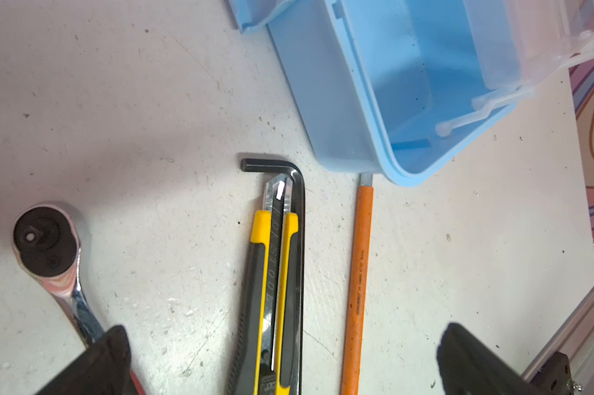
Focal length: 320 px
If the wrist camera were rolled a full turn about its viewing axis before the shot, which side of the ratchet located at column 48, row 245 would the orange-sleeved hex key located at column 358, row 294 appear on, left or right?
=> Right.
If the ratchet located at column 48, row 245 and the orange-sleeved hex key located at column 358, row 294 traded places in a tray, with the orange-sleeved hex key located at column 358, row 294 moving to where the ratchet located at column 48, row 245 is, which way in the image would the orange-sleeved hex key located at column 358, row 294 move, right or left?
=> Left.
